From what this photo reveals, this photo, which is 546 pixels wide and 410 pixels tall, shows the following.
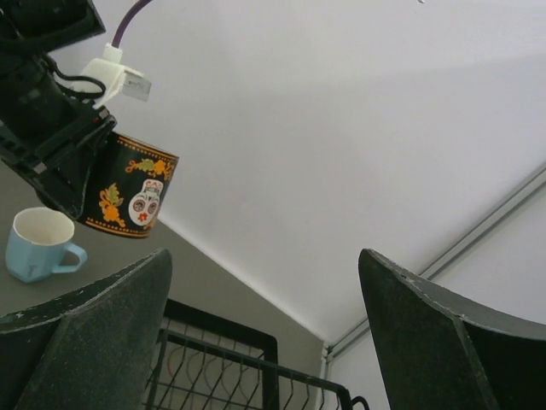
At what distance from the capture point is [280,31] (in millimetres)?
656

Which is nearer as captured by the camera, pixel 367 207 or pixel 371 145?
pixel 371 145

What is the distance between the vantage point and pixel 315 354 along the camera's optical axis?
82.7 centimetres

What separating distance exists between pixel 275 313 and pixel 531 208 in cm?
59.8

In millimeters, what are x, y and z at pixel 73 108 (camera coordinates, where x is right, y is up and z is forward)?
(-191, 95, 317)

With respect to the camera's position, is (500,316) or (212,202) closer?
(500,316)

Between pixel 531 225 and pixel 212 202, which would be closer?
pixel 531 225

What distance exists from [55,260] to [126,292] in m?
0.544

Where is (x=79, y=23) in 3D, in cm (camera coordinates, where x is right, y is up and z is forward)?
(-15.4, 14.7, 26.4)

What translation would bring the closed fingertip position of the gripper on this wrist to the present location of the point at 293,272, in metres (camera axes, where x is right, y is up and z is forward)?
(0.055, -0.144, 0.707)

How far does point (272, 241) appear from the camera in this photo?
2.748 feet

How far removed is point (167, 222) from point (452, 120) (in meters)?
0.697

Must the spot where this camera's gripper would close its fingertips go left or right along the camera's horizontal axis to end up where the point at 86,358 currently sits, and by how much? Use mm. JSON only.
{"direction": "left", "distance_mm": 40}

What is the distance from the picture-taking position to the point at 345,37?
633 millimetres

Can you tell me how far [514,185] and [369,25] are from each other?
42.6 centimetres

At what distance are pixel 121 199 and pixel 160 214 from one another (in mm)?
515

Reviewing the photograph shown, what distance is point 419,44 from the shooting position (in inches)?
24.02

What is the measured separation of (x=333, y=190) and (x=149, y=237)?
0.443 meters

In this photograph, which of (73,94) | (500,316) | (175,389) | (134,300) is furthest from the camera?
(175,389)

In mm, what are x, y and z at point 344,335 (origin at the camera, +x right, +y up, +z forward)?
(191, -340, 890)

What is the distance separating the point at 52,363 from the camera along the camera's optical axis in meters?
0.066

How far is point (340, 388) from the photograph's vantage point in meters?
0.432

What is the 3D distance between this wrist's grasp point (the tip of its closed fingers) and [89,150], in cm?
28.1

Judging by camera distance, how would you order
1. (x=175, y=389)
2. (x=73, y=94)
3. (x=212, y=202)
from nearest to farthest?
(x=73, y=94) < (x=175, y=389) < (x=212, y=202)

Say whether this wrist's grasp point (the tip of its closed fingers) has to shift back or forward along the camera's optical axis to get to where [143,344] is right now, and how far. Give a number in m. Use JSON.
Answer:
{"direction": "back", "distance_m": 0.036}

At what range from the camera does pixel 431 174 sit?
2.269ft

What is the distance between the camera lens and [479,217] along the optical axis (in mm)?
700
